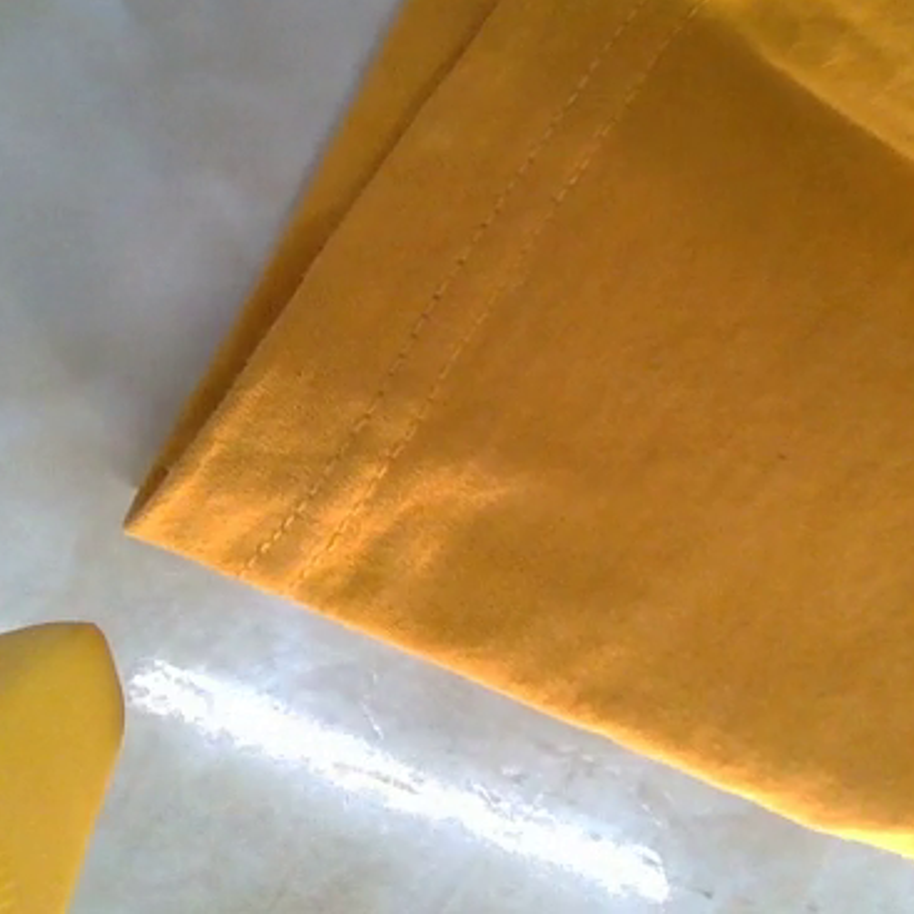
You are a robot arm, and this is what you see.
Is the cloth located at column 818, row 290 on the left or right of the gripper as seen in the photo?
=> right
Along the approach axis only, how far from the fingertips to the cloth (mm)? Just the number.
=> 60
